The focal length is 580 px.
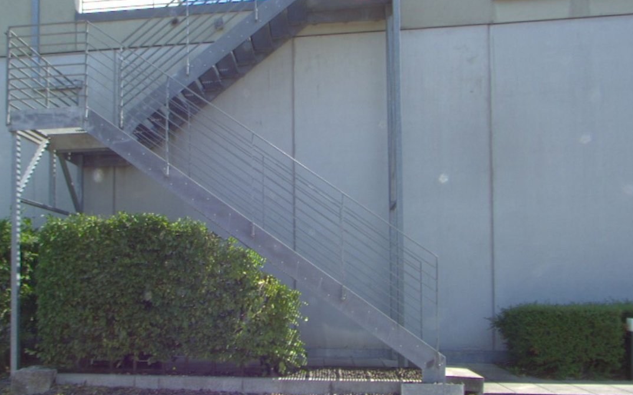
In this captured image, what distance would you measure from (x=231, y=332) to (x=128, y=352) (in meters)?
1.28

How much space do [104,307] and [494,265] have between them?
5.56m

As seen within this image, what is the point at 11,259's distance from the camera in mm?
7195

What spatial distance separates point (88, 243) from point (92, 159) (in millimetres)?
2855

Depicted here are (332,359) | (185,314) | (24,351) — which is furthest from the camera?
(332,359)

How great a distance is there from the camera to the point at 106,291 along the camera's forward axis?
254 inches

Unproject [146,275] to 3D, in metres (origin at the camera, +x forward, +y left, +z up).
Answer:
(6.45, 1.97, -0.86)

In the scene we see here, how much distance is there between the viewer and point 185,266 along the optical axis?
256 inches

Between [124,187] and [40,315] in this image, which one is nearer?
[40,315]

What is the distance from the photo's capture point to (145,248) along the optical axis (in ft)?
21.4

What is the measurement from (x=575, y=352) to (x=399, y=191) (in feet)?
9.40

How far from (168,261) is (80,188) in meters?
3.14

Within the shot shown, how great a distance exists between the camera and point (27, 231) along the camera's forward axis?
7.52 meters

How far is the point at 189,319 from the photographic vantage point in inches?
256

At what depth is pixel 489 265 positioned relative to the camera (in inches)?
349

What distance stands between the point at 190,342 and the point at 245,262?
122 cm

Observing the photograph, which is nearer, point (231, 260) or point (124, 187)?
point (231, 260)

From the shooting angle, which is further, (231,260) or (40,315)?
(40,315)

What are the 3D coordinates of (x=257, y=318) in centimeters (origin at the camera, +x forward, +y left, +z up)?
(655, 69, -134)

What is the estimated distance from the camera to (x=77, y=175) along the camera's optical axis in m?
9.03

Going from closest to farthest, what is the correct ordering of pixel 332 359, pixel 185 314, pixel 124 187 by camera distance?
pixel 185 314 < pixel 332 359 < pixel 124 187

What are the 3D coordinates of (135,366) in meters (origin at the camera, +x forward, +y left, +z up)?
(6.99, 2.31, -2.07)

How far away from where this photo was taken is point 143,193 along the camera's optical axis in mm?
8990
